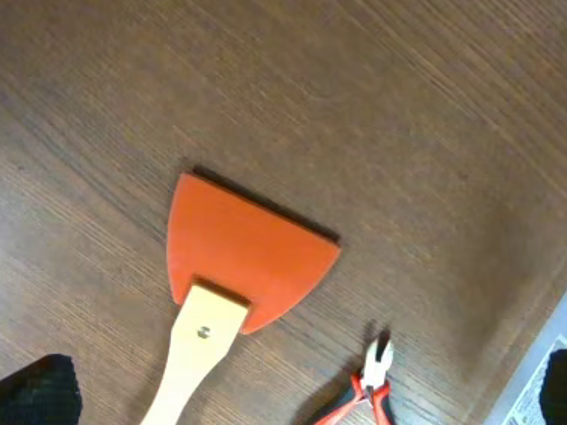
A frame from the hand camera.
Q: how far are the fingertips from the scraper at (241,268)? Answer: Roughly 186 mm
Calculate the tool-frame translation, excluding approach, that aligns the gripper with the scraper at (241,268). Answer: Left 41 mm / down 81 mm
